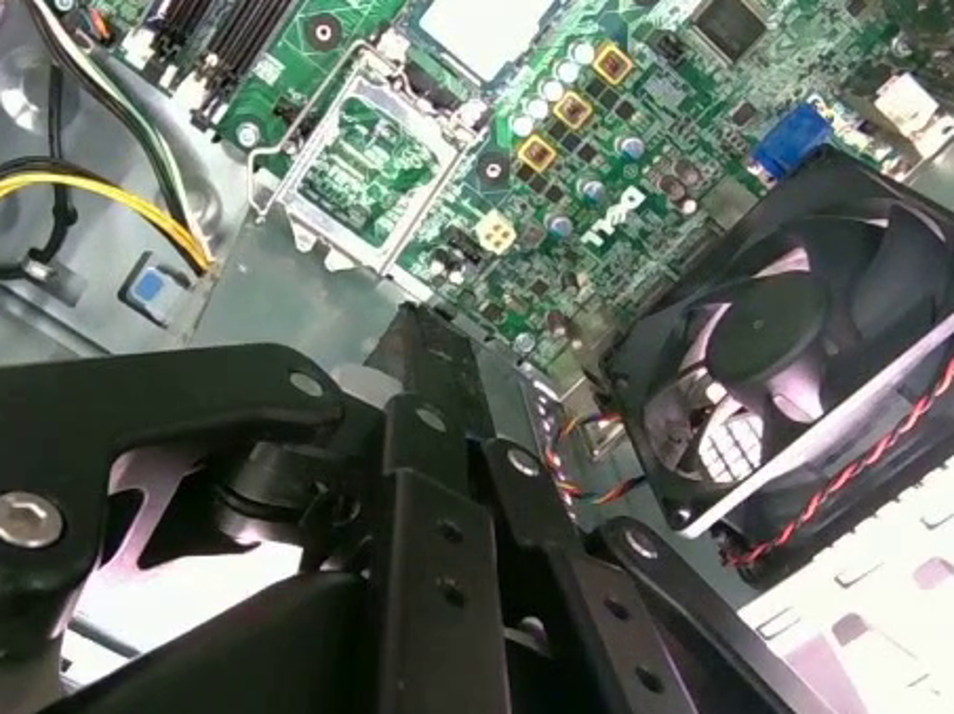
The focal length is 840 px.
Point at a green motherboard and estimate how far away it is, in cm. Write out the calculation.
Position in the image: (611, 62)
Edges: (234, 145), (906, 145)
Size in the image = 906 - 234 = 672 px
Physical size ≈ 22.3 cm
Depth = focal length * physical size / size in the image = 840 * 22.3 / 672 = 27.9 cm
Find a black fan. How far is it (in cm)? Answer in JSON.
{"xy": [809, 327], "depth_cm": 20.7}
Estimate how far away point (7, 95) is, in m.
0.30
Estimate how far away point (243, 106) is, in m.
0.29
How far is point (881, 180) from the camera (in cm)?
21.3
